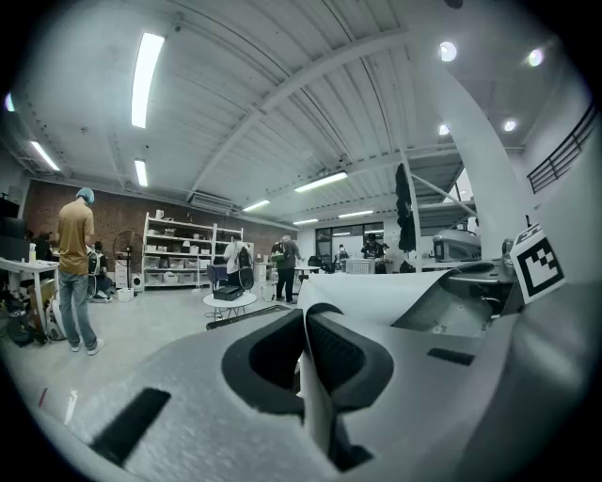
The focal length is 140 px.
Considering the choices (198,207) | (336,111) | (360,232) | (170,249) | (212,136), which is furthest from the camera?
(360,232)

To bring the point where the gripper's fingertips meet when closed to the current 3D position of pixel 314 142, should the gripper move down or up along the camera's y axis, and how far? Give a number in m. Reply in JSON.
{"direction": "up", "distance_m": 1.633}

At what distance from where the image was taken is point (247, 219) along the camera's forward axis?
5.303 meters

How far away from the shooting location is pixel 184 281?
321.8 cm

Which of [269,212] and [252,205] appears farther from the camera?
[269,212]

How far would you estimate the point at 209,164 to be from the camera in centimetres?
221.1

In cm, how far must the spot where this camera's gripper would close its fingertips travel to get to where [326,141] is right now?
252.7

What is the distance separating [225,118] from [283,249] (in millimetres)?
2563

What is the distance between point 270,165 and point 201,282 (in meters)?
3.635

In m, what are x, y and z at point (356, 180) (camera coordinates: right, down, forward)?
(1.307, -1.429, 3.142)

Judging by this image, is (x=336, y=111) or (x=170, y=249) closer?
(x=336, y=111)

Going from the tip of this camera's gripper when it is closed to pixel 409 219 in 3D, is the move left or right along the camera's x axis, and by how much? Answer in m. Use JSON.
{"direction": "right", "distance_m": 0.817}

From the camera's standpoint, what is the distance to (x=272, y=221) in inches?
230.86

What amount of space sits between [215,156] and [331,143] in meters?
1.965

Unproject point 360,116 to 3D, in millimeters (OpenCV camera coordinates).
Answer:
(783, -1635, 1444)

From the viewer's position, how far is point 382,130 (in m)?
1.614

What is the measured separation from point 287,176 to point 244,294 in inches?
105.85

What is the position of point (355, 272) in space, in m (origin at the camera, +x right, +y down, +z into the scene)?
(0.835, 0.512, 2.108)

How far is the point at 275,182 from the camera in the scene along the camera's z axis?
132.35 inches

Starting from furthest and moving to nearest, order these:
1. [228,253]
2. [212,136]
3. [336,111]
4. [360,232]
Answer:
[360,232] > [228,253] > [212,136] > [336,111]

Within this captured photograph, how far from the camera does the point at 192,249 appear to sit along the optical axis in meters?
3.549

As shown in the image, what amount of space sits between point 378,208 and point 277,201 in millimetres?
3529

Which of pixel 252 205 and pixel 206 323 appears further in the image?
pixel 252 205

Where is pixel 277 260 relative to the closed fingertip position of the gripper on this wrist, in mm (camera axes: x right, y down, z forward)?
(-547, 400, 2971)

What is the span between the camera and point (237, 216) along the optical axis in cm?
502.7

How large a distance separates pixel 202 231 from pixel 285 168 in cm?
336.0

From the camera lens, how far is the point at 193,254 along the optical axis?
3541 millimetres
